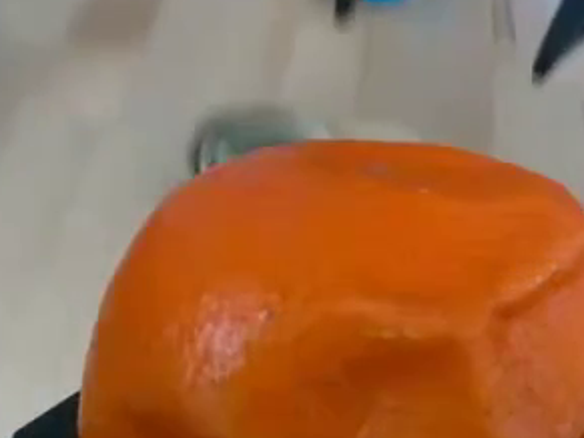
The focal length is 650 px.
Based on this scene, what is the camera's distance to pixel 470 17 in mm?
530

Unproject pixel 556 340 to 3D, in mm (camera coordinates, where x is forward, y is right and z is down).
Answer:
(65, 27, 12)

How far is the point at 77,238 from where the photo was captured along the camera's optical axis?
327 mm

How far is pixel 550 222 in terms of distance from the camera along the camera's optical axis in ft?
0.248

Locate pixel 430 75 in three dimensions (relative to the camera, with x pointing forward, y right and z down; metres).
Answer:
(0.475, 0.097, -0.101)

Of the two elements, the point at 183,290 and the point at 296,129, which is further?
the point at 296,129

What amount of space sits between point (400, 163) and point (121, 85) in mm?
341

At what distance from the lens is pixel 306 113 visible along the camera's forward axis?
0.421 metres

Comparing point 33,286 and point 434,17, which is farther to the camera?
point 434,17

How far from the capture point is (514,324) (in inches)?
2.54

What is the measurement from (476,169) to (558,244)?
0.017 metres

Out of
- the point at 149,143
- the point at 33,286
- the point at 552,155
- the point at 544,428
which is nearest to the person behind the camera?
the point at 544,428

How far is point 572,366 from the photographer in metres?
0.064

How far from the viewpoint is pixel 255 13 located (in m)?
0.468

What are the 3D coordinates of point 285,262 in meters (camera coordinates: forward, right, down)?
(0.066, -0.001, 0.004)

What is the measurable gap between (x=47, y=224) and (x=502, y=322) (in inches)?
11.86

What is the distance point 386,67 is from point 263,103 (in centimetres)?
10.4

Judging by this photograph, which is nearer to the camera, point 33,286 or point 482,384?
point 482,384

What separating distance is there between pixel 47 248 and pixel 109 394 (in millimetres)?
273

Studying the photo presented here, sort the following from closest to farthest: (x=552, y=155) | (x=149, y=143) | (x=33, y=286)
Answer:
(x=33, y=286) → (x=149, y=143) → (x=552, y=155)

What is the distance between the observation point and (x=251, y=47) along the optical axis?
447 millimetres

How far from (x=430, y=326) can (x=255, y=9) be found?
1.447ft

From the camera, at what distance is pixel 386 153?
88 millimetres
